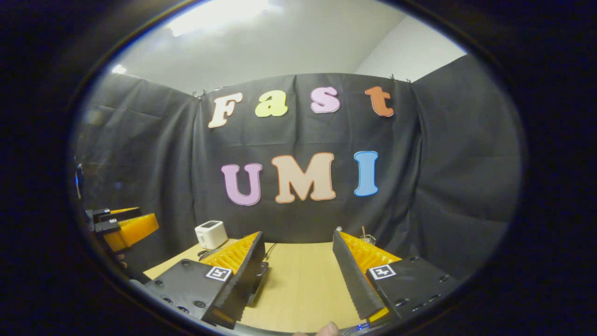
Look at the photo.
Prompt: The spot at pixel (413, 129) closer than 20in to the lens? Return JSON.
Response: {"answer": false}

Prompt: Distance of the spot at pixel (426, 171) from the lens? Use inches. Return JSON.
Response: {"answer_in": 28.7}

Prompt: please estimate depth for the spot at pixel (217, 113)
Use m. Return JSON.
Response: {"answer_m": 0.741}

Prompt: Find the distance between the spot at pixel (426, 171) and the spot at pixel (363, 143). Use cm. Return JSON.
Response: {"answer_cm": 50.9}

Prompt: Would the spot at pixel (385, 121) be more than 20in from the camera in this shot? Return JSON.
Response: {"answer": true}

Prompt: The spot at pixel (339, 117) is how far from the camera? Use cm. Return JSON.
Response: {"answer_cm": 80.4}

